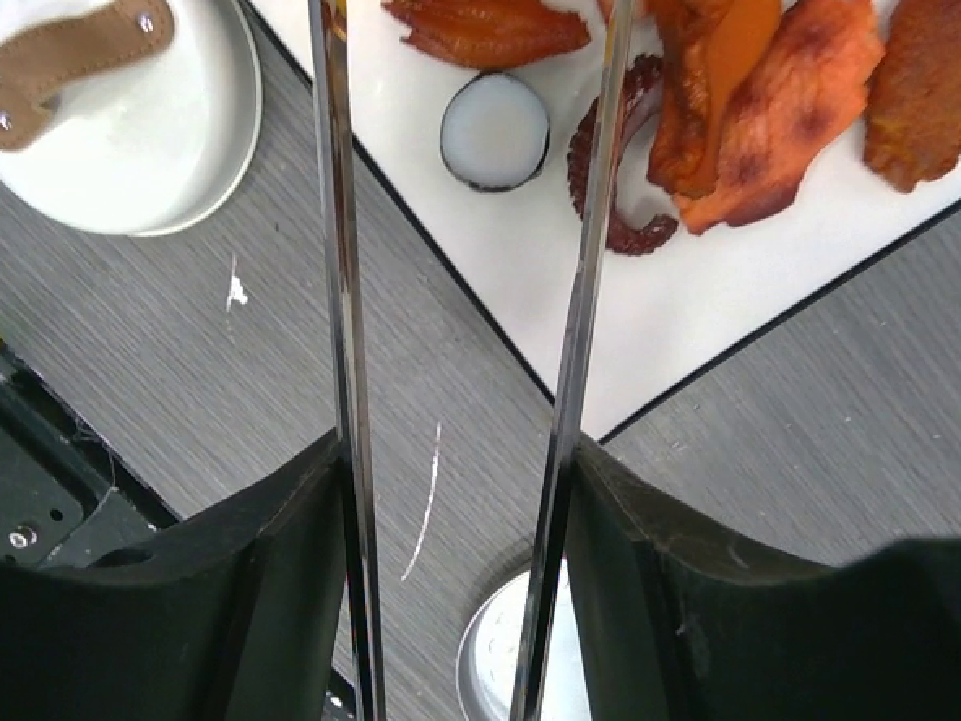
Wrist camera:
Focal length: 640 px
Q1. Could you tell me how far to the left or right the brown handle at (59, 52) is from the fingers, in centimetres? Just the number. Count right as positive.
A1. -12

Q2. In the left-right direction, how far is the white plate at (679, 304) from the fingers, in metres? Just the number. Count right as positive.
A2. 0.07

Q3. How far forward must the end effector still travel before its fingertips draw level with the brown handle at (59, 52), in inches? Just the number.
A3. 5

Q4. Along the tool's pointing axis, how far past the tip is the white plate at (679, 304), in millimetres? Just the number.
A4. 73

